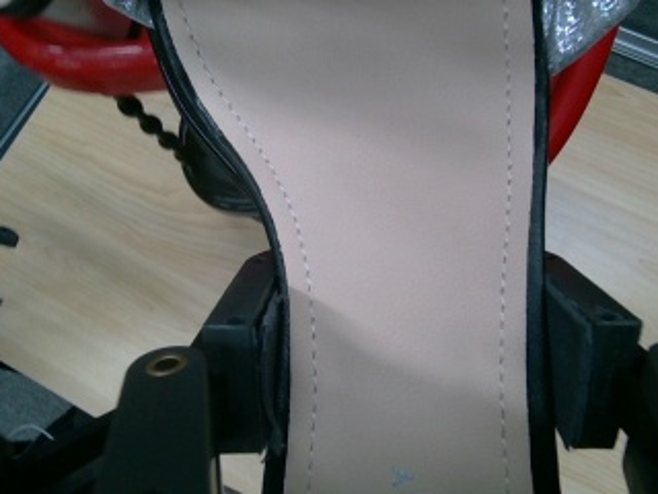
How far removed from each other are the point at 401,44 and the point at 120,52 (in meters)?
0.174

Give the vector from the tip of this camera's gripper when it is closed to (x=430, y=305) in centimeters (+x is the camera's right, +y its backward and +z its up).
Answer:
(-0.1, 4.1, -0.3)

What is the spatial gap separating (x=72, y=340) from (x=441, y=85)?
0.552m

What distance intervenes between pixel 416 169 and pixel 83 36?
0.198m

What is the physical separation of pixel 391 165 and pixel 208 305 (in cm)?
45.8

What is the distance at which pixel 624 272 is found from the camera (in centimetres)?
44.4

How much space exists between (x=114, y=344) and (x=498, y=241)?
52.1 cm

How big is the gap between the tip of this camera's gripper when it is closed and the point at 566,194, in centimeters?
43.4

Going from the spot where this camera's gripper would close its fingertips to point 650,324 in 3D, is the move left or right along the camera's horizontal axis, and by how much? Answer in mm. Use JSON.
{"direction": "right", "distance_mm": 312}

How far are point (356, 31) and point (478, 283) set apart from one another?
46 millimetres

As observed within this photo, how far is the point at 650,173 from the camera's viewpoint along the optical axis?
1.505ft

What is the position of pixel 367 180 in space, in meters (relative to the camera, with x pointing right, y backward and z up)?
(0.006, -0.073, 0.011)

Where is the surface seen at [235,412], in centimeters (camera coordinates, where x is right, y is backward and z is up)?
(-1.3, -6.6, -2.4)

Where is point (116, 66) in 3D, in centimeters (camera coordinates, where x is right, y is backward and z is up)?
(-9.4, -20.6, 8.0)

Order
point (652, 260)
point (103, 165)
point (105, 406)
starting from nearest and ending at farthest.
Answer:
point (652, 260)
point (105, 406)
point (103, 165)

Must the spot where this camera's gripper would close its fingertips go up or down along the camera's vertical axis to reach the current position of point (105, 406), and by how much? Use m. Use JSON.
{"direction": "down", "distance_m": 0.164}

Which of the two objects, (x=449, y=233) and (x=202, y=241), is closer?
(x=449, y=233)

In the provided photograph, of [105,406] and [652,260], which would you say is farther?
[105,406]

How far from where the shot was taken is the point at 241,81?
0.078m

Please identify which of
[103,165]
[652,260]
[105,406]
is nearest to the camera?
[652,260]

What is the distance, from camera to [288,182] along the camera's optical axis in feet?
0.248

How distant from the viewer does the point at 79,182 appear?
556 mm

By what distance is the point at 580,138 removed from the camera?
476 mm

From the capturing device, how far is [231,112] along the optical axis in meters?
0.079

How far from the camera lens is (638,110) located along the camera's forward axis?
0.474 metres

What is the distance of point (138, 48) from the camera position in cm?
20.1
